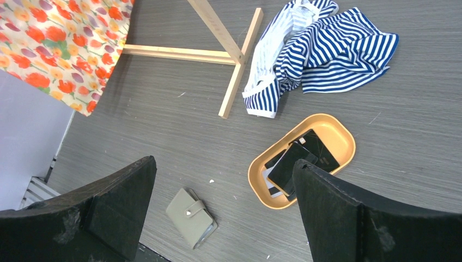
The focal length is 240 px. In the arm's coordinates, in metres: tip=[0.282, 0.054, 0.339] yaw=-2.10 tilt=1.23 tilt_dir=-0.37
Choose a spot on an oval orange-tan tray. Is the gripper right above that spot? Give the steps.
Oval orange-tan tray: pixel (335, 136)
Spot straight below the gripper: (297, 194)
Offset right in the image ≈ 0.078 m
Offset up in the image ≈ 0.099 m
Image right, in the arm's axes = (cos(yaw), sin(yaw)) = (cos(-2.10), sin(-2.10)) = (-0.505, -0.863)
Image up, in the arm's axes = (-sin(yaw), cos(yaw)) = (0.863, -0.505)
Move = offset right * image right + offset up * image up = 0.078 * (-0.505, -0.863) + 0.099 * (0.863, -0.505) = (0.046, -0.117) m
Target = tip + move = (0.282, 0.054) + (0.046, -0.117) = (0.328, -0.063) m
Length of the move = sqrt(0.046^2 + (-0.117)^2) = 0.126 m
Lined up (within 0.02 m)? 0.126 >= 0.02, so no
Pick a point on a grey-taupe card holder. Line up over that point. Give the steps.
Grey-taupe card holder: pixel (194, 223)
Spot straight below the gripper: (297, 194)
Offset right in the image ≈ -0.209 m
Offset up in the image ≈ -0.052 m
Image right, in the arm's axes = (cos(yaw), sin(yaw)) = (cos(-2.10), sin(-2.10)) = (-0.505, -0.863)
Image up, in the arm's axes = (-sin(yaw), cos(yaw)) = (0.863, -0.505)
Move = offset right * image right + offset up * image up = -0.209 * (-0.505, -0.863) + (-0.052) * (0.863, -0.505) = (0.061, 0.207) m
Target = tip + move = (0.282, 0.054) + (0.061, 0.207) = (0.343, 0.261) m
Length of the move = sqrt(0.061^2 + 0.207^2) = 0.216 m
Lined up before moving (within 0.02 m)? 0.216 >= 0.02, so no
